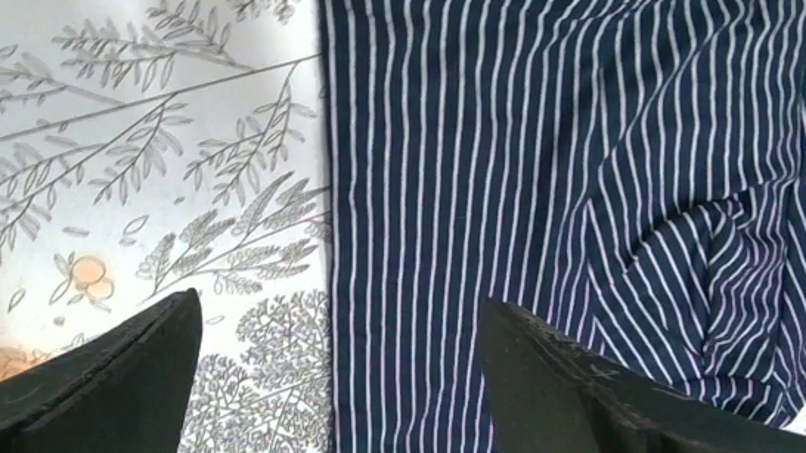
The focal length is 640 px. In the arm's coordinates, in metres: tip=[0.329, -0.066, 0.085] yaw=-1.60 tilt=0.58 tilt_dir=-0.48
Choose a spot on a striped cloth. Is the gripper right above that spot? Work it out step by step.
Striped cloth: pixel (651, 133)
Where the gripper would land: (282, 217)
Error right in the image ~ 0.138 m
Error up in the image ~ 0.023 m
Image right, in the arm's axes = (cos(yaw), sin(yaw)) = (cos(-1.60), sin(-1.60)) = (-0.029, -1.000)
Image up, in the arm's axes = (-sin(yaw), cos(yaw)) = (1.000, -0.029)
Move = error right * image right + error up * image up = 0.138 * (-0.029, -1.000) + 0.023 * (1.000, -0.029) = (0.019, -0.139) m
Goal = tip + move = (0.329, -0.066) + (0.019, -0.139) = (0.348, -0.205) m
Distance to move = sqrt(0.019**2 + (-0.139)**2) = 0.140 m
Lined up (within 0.02 m)? 0.140 >= 0.02, so no
